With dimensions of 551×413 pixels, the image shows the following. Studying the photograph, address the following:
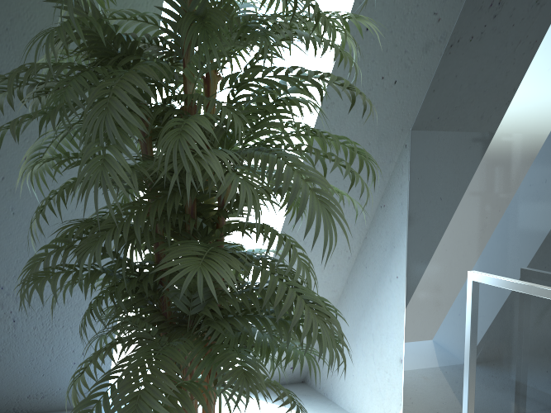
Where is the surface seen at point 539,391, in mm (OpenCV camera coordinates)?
(859, 602, 2359)

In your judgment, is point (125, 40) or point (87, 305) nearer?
point (125, 40)

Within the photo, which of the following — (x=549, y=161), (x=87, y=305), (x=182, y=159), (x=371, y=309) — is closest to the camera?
(x=182, y=159)

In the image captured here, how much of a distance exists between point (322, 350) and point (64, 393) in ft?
7.55

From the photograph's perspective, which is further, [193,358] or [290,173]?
[193,358]

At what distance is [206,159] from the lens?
1.44 meters

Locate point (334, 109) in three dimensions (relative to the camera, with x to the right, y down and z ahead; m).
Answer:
(0.23, -0.38, 2.87)

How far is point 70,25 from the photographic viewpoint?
1626 mm

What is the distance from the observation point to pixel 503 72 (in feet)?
8.27

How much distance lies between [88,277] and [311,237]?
174 centimetres

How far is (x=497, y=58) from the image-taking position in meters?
2.55

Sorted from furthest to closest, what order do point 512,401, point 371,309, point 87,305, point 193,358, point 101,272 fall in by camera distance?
point 371,309, point 87,305, point 512,401, point 193,358, point 101,272

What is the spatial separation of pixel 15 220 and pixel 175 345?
141 centimetres

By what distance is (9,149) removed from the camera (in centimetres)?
255

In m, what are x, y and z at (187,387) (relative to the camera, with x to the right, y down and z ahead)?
(-0.19, 0.39, 1.56)

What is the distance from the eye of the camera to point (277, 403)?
3707 millimetres

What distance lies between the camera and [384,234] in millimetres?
3255

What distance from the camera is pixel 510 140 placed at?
8.16 feet

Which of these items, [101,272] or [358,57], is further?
[358,57]

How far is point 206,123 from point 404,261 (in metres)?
1.77

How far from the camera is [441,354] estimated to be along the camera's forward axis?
2.86m

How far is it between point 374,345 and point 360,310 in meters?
0.19

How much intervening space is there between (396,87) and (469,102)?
1.05ft
